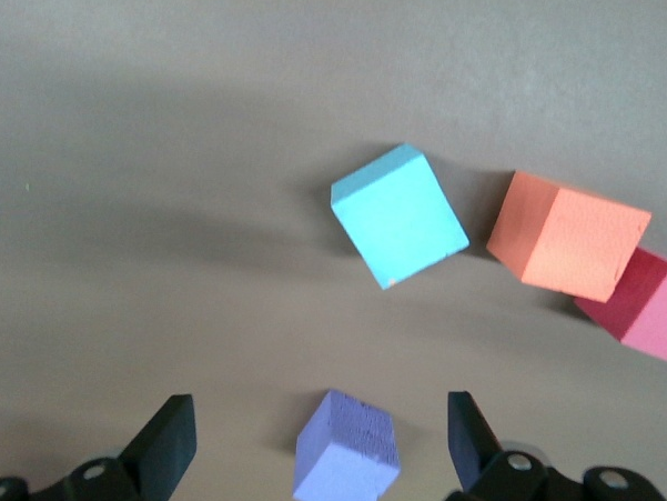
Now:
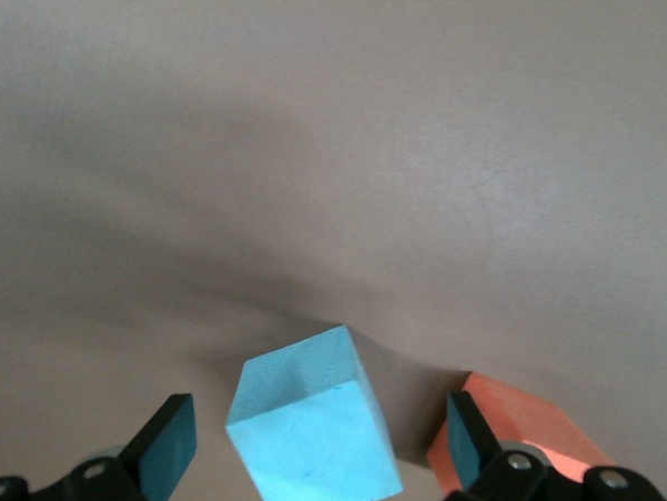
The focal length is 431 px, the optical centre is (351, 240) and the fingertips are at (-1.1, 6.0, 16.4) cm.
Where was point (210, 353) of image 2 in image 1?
[304, 180]
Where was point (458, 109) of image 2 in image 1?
out of view
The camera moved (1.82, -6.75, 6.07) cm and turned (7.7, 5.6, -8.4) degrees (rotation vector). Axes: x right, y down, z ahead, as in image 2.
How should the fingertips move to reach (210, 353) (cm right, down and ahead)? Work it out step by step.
Same point in image 1: (304, 180)
Lens distortion: small
With the camera's turn undone = (304, 180) rotated by (-7.7, -5.6, 8.4) degrees = (267, 228)
Shift in y = 228 − 353 = -125 px
Pixels from centre = 228 − 240 = -12 px
Depth = (focal length × move down − pixels from centre × move ahead) ÷ shift = (431 × (-6.75) − (-12) × 6.07) ÷ (-125) = (-2909.25 − (-72.84)) ÷ (-125) = -2836.41 ÷ (-125) = 22.7 cm
Right of the camera = (x − centre x) × depth ÷ focal length = (210 − 351) × 22.7 ÷ 431 = -7.4 cm
Down from the camera = (y − centre y) × depth ÷ focal length = (353 − 240) × 22.7 ÷ 431 = 6.0 cm
Offset = (right, down, depth) − fingertips = (-7.4, 6.0, 22.7) − (-1.1, 6.0, 16.4) = (-6.3, 0.0, 6.3) cm
Between the fingers? no
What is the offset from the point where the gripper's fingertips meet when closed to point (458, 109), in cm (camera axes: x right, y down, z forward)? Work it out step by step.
Same point in image 1: out of view, so can't triangulate
Depth by eye ≈ 21.4 cm
Right of the camera = (x − centre x) × depth ÷ focal length = (458 − 351) × 21.4 ÷ 431 = 5.3 cm
Down from the camera = (y − centre y) × depth ÷ focal length = (109 − 240) × 21.4 ÷ 431 = -6.5 cm
Offset = (right, down, depth) − fingertips = (5.3, -6.5, 21.4) − (-1.1, 6.0, 16.4) = (6.4, -12.5, 5.0) cm
Between the fingers? no
